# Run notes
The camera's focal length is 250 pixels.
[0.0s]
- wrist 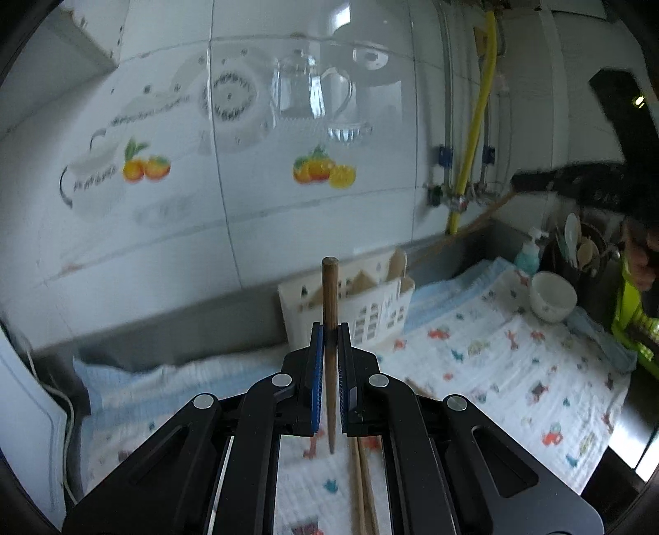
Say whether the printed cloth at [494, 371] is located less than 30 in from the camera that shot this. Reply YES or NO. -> YES
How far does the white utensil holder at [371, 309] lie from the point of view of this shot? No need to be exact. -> Along the camera's viewing axis, the white utensil holder at [371, 309] is 13 in out.
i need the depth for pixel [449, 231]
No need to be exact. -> The depth of pixel [449, 231] is 21 in.
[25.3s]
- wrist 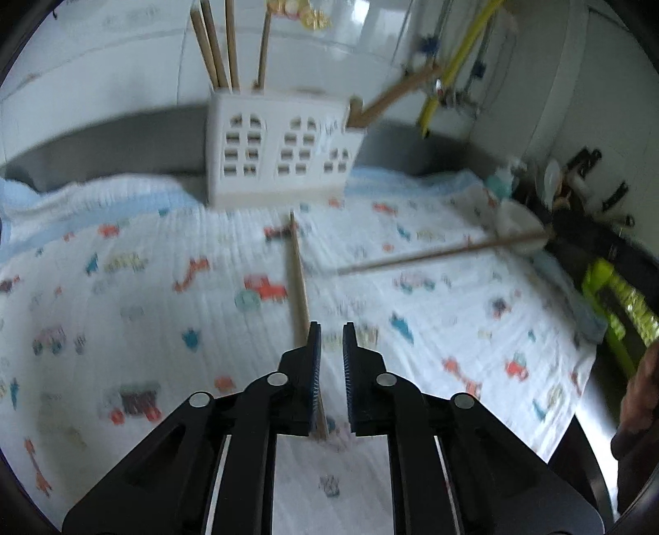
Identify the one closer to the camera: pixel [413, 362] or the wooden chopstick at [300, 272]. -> Weighing pixel [413, 362] against the wooden chopstick at [300, 272] for camera distance, the nearer is pixel [413, 362].
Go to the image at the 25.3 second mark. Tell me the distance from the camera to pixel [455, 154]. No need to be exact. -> Looking through the camera, pixel [455, 154] is about 21 in away.
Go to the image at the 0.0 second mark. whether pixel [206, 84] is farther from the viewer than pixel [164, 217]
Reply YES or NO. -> NO
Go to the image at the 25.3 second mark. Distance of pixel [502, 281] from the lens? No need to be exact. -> The distance from the camera to pixel [502, 281] is 12 in.
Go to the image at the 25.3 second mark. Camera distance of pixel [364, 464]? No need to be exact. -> Relative to the camera, pixel [364, 464] sits at a depth of 5 in.
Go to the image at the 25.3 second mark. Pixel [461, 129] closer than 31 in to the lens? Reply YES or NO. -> YES
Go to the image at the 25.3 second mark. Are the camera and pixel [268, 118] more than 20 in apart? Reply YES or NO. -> NO
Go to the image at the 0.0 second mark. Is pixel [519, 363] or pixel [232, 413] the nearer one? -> Looking at pixel [519, 363] and pixel [232, 413], the camera sits closer to pixel [232, 413].
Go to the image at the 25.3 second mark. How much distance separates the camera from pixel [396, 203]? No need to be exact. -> By my estimate, pixel [396, 203] is 16 in from the camera.
